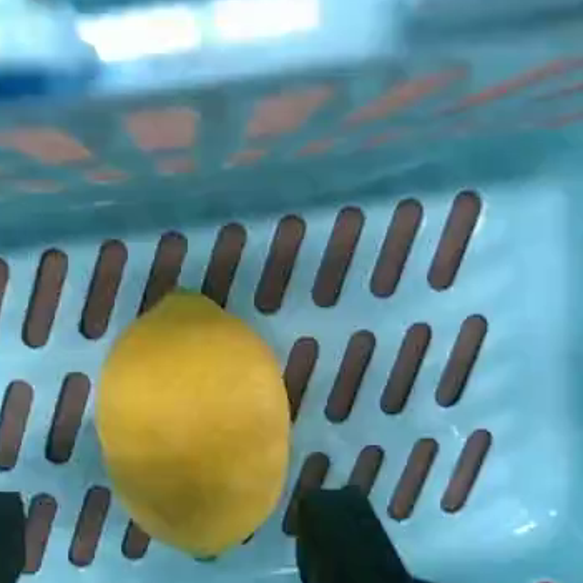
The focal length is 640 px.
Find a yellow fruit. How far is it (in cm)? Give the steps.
Position in the image: (193, 422)
Opposite edges: (113, 346), (274, 507)
Span in pixels = √((274 − 113)² + (507 − 346)²) = 228 px
Real span ≈ 7.4 cm
Depth = focal length × real span ÷ span in pixels = 640 × 7.4 ÷ 228 = 20.8 cm
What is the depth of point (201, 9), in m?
0.07
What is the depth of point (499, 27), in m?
0.07
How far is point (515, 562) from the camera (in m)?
0.26
